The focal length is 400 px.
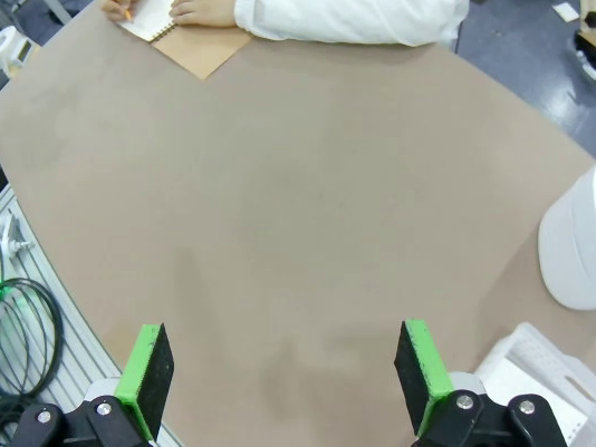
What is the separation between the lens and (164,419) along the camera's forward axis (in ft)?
1.331

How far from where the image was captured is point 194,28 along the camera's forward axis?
0.581 meters

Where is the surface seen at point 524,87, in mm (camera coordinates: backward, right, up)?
(-1467, 957, 571)

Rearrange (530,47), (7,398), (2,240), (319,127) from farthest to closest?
(530,47)
(2,240)
(7,398)
(319,127)

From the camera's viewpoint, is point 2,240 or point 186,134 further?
point 2,240

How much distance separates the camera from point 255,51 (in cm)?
54.9

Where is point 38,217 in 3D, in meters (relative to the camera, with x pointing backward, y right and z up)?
(-0.515, -0.382, 0.007)

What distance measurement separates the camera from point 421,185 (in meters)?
0.452

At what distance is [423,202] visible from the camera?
446 millimetres

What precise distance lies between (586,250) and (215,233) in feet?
1.286

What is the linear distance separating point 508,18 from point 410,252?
5.834 ft

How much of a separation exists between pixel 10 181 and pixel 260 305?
47.2cm

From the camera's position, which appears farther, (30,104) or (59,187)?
(30,104)

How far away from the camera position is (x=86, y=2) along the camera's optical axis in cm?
208.7

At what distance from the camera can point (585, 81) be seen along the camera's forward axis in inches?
56.35

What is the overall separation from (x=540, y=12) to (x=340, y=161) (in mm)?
1885

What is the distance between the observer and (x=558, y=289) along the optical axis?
371 mm

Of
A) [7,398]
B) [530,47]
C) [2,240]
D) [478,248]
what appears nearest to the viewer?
[478,248]

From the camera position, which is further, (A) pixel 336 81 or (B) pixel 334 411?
(A) pixel 336 81

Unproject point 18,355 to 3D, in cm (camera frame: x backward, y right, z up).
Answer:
(-60.1, -51.8, -24.7)

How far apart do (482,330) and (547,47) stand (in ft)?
5.734

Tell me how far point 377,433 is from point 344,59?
464 millimetres

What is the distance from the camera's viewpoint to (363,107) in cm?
49.5
